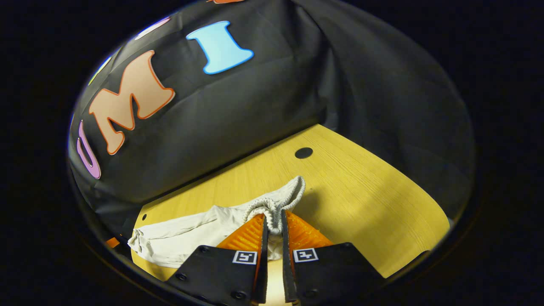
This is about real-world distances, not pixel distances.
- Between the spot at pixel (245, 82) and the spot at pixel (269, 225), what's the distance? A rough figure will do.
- 421 mm
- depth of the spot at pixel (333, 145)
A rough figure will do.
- 364 mm
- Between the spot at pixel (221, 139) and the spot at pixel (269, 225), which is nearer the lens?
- the spot at pixel (269, 225)
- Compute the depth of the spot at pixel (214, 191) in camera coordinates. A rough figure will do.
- 408 mm
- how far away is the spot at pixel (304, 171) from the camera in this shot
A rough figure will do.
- 328 mm
